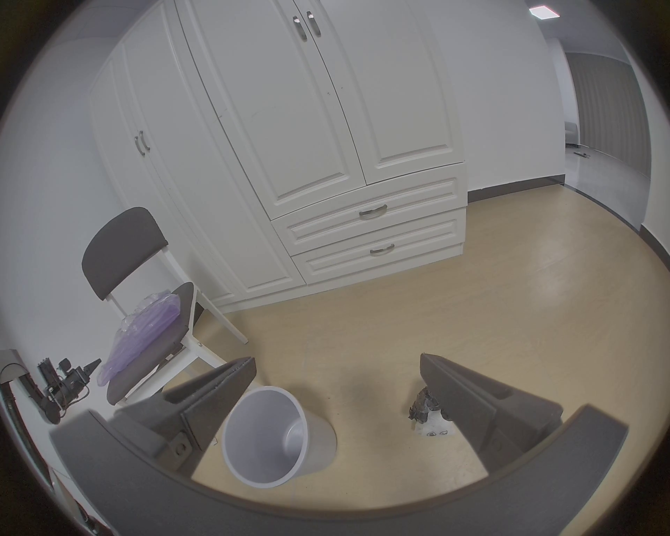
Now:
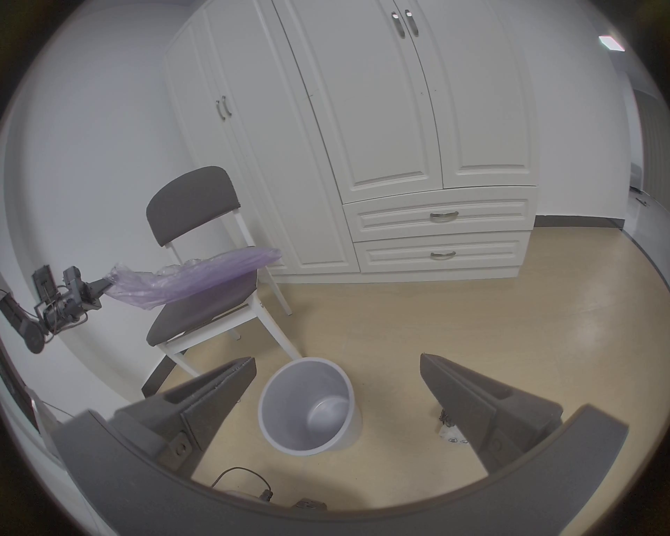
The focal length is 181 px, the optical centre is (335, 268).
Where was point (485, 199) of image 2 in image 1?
[411, 186]
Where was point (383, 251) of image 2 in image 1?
[322, 259]
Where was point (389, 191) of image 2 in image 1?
[313, 198]
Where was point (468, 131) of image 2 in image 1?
[381, 122]
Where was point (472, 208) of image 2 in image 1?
[400, 198]
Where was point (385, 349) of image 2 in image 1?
[344, 357]
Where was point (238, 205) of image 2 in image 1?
[165, 243]
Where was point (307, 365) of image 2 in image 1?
[259, 395]
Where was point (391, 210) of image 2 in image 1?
[319, 217]
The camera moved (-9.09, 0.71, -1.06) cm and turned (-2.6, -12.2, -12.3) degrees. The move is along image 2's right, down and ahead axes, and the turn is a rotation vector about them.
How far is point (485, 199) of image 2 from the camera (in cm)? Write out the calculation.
Match in image 1: (411, 186)
Lens distortion: too large to triangulate
Depth by eye ~ 52.1 cm
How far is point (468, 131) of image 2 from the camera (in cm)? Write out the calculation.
Match in image 1: (381, 122)
Lens distortion: too large to triangulate
Depth by eye ~ 41.6 cm
